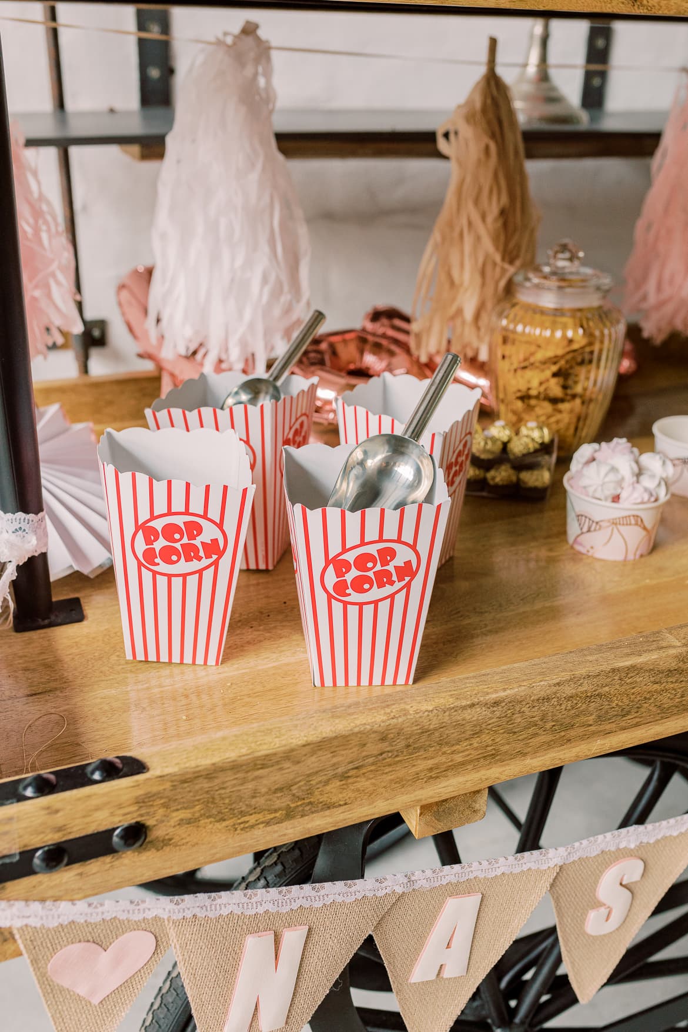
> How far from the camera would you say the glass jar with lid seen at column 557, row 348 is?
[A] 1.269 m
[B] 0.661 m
A
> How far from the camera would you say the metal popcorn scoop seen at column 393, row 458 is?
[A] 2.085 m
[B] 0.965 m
B
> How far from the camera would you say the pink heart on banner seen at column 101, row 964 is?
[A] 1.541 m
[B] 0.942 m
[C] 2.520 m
B
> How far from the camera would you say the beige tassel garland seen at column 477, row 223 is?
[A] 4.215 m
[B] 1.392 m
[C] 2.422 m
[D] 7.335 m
B
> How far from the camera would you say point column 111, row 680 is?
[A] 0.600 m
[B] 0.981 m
B
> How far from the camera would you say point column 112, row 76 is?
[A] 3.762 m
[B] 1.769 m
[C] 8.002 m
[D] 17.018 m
B
